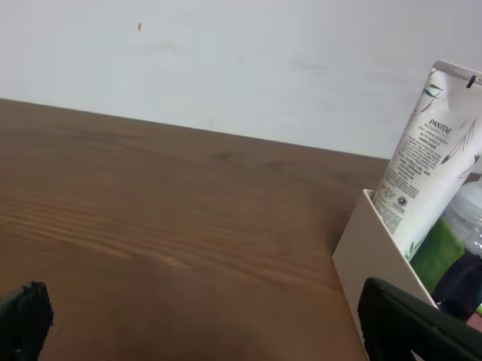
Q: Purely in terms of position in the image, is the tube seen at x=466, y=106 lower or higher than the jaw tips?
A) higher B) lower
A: A
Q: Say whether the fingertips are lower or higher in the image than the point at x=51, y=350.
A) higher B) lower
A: A
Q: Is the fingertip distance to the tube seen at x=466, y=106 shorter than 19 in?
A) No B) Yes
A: B
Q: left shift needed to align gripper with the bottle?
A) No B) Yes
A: A
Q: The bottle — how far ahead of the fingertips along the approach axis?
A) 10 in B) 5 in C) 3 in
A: B
